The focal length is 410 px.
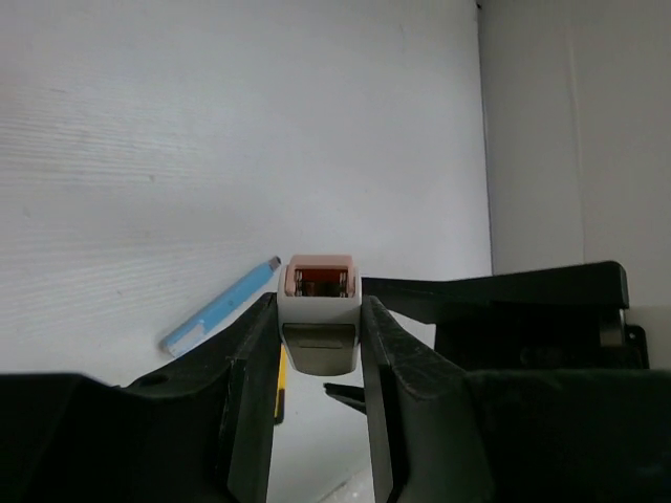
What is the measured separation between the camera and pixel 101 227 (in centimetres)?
30.0

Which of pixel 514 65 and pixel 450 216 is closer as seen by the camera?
pixel 450 216

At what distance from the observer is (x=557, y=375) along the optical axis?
0.117 feet

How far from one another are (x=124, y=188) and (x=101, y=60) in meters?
0.094

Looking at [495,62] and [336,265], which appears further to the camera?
[495,62]

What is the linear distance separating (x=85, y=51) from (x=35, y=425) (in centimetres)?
34.4

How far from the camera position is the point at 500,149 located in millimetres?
848

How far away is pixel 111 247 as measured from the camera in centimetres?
30.5

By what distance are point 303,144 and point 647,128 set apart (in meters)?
0.618

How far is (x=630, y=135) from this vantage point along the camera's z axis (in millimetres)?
705

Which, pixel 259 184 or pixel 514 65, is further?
pixel 514 65

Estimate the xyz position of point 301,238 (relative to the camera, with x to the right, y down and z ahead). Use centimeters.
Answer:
(-4.0, -2.0, 44.3)

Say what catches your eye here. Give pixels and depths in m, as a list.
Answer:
- white-and-pink eraser [318,285]: 0.141 m

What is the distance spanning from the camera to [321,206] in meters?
0.465

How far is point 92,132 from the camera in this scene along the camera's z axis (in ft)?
0.968

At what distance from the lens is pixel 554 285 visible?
186mm

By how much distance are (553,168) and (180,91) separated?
711mm

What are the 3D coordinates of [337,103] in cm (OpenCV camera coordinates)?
(-0.2, -18.2, 48.4)
